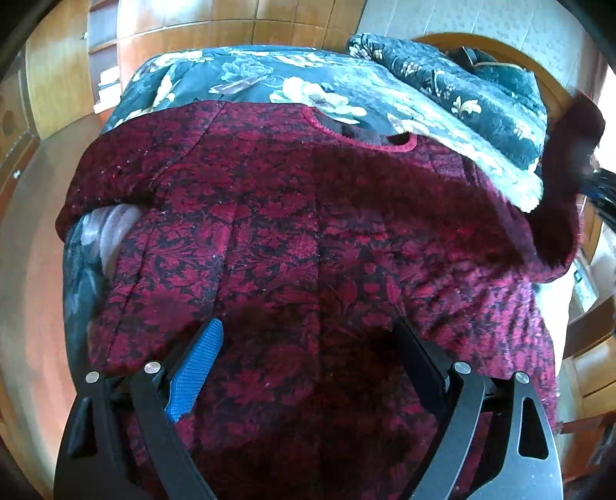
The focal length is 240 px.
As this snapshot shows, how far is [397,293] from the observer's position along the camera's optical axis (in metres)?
0.134

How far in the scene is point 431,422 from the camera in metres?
0.082

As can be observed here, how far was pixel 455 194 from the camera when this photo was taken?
23.8 cm

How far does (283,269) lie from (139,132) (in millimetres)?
233

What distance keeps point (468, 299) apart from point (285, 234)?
0.463 ft

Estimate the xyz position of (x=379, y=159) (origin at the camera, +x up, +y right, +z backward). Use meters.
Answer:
(0.106, 0.078, -0.236)

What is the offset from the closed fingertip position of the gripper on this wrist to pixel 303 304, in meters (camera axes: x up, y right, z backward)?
(0.010, -0.002, 0.011)

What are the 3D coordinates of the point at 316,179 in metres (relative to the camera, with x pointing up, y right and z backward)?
(0.064, 0.007, -0.190)

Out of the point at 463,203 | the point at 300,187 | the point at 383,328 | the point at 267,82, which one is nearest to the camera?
the point at 383,328

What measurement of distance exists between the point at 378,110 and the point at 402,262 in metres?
0.400

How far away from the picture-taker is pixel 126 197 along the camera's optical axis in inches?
6.06

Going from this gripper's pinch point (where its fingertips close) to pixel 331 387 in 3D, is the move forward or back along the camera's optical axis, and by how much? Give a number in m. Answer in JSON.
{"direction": "back", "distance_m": 0.036}

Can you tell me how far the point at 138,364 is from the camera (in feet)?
0.275

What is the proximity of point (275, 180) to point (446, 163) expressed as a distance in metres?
0.252

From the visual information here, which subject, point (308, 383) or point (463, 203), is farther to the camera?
point (463, 203)

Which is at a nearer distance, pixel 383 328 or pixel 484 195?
pixel 383 328

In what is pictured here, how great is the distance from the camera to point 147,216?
0.138 meters

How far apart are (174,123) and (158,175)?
0.093m

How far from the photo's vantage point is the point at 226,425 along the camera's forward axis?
7.7 cm

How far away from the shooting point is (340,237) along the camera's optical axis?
0.506ft

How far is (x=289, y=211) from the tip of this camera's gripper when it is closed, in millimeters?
74

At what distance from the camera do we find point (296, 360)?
0.101 metres

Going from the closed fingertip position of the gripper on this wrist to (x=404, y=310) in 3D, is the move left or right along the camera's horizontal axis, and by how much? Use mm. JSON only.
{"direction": "right", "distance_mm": 56}

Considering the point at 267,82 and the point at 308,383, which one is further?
the point at 267,82

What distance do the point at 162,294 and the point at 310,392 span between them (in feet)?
0.293

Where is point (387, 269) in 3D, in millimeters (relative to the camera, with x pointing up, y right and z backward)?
(-8, 50, -144)

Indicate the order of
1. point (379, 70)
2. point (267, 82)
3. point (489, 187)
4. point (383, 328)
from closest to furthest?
point (383, 328), point (489, 187), point (267, 82), point (379, 70)
